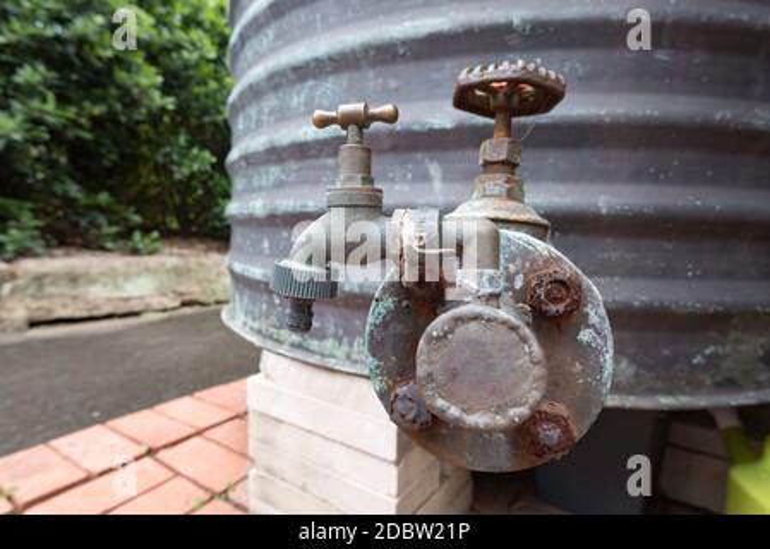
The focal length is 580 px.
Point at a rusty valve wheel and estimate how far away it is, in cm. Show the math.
Location: (508, 90)
Opposite edges: (455, 91), (565, 88)
Apparent span = sqrt((565 - 455)^2 + (91 - 88)^2) = 110 px
True span ≈ 7.7 cm
Distance from the camera = focal length * true span / apparent span = 580 * 7.7 / 110 = 40.6 cm
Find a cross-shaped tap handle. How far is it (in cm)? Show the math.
Location: (355, 115)
Opposite edges: (312, 119), (397, 112)
Apparent span = sqrt((397 - 312)^2 + (119 - 112)^2) = 85 px
True span ≈ 6.2 cm
Distance from the camera = focal length * true span / apparent span = 580 * 6.2 / 85 = 42.3 cm
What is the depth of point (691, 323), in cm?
53.5
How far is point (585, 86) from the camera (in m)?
0.531
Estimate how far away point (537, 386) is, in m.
0.335
